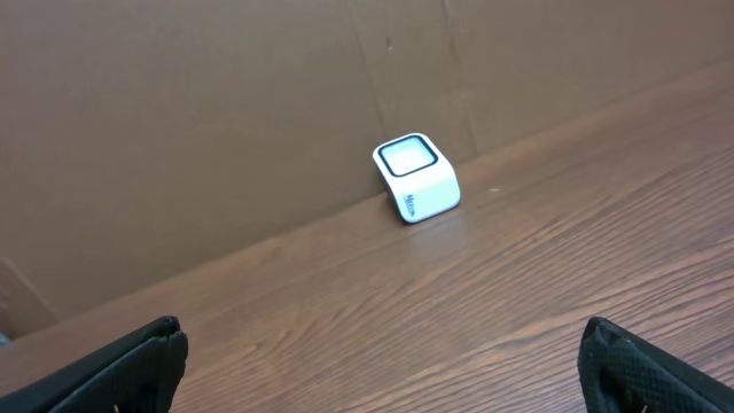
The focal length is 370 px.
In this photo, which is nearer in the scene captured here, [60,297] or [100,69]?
[100,69]

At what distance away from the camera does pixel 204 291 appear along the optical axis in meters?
0.540

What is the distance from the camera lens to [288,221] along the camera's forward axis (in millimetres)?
646

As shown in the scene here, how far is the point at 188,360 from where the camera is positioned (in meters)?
0.412

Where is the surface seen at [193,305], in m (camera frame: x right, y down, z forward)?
(-0.243, 0.136, 0.514)

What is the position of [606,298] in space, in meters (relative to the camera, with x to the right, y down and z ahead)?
(0.200, 0.077, 0.310)

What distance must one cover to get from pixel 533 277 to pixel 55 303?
74.6cm

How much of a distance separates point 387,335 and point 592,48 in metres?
0.609

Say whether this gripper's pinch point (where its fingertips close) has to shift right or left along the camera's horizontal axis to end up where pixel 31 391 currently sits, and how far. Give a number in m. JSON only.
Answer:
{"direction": "left", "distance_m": 0.053}

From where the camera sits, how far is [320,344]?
1.215 ft

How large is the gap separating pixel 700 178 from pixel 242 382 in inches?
20.98

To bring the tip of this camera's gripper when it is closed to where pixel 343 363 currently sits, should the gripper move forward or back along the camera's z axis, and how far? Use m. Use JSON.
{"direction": "forward", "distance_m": 0.244}

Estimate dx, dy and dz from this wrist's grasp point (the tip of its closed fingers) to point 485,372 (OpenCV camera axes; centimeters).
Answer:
(9.2, 9.4, 19.2)

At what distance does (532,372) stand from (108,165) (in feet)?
2.032

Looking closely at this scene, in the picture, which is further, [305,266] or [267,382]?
[305,266]

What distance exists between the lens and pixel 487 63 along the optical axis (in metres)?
0.610

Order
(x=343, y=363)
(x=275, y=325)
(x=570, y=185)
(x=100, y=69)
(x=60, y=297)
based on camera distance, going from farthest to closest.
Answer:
(x=60, y=297) > (x=100, y=69) > (x=570, y=185) > (x=275, y=325) > (x=343, y=363)

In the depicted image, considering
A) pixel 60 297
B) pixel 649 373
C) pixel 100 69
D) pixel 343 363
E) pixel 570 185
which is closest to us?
pixel 649 373

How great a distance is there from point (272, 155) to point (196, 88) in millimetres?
144

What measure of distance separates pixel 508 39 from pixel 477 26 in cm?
5.9

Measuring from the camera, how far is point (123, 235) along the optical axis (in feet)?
1.982

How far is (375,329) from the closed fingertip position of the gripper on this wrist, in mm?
284

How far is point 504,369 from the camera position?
0.933 feet

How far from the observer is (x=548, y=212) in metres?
0.444

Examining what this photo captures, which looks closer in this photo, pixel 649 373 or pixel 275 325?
pixel 649 373

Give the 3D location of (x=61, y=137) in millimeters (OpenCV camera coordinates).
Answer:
(-445, -102, 534)

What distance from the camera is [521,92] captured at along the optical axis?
2.094 ft
